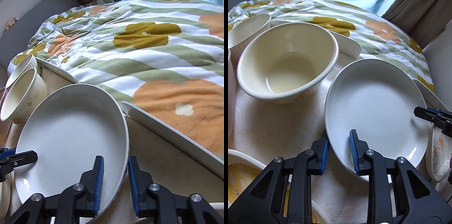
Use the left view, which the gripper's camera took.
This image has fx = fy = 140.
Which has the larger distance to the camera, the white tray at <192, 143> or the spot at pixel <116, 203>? spot at pixel <116, 203>
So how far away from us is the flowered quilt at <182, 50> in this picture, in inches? 15.0
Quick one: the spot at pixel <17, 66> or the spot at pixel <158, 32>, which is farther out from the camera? spot at pixel <158, 32>
